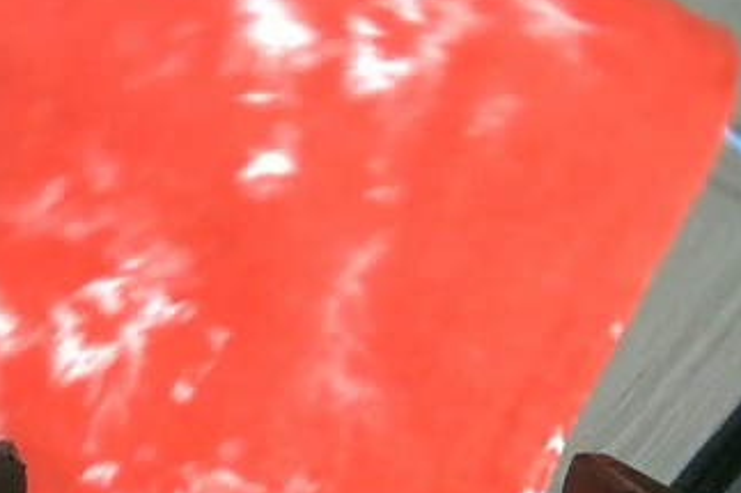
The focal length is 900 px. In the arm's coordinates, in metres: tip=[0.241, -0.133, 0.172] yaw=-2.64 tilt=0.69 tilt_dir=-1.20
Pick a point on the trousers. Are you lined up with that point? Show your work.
Trousers: pixel (253, 260)
Going straight down, the gripper lands at: (263, 344)
Error right in the image ≈ -0.003 m
Error up in the image ≈ 0.024 m
Image right, in the arm's axes = (cos(yaw), sin(yaw)) = (cos(-2.64), sin(-2.64)) = (-0.877, -0.481)
Image up, in the arm's axes = (-sin(yaw), cos(yaw)) = (0.481, -0.877)
Move = error right × image right + error up × image up = -0.003 × (-0.877, -0.481) + 0.024 × (0.481, -0.877) = (0.014, -0.020) m
Target = tip + move = (0.241, -0.133) + (0.014, -0.020) = (0.255, -0.153) m
Distance to move = √(0.014² + (-0.020)²) = 0.024 m
Lined up (within 0.02 m)? 0.024 ≥ 0.02, so no
